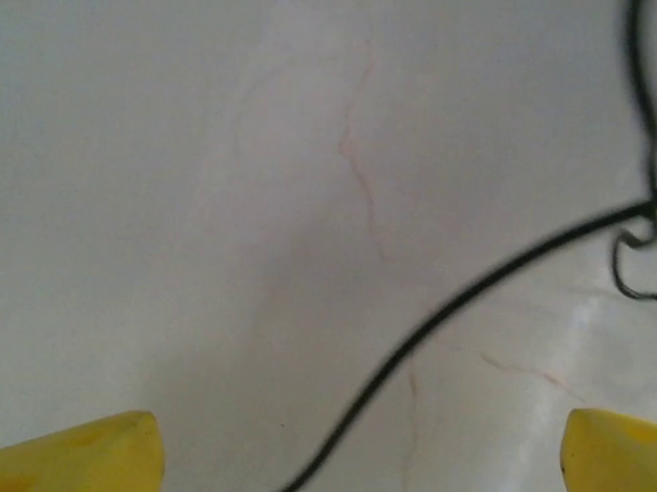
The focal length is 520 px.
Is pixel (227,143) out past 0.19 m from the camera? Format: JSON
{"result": false}

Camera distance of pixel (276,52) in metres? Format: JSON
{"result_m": 0.126}

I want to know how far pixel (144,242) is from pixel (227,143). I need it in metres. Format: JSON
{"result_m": 0.030}

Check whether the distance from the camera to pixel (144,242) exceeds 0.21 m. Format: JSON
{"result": false}

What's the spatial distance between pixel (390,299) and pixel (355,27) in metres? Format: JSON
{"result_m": 0.067}

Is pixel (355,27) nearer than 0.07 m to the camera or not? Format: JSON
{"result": false}

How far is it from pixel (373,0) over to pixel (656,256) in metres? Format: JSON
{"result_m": 0.096}

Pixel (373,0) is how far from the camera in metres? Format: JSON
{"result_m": 0.128}

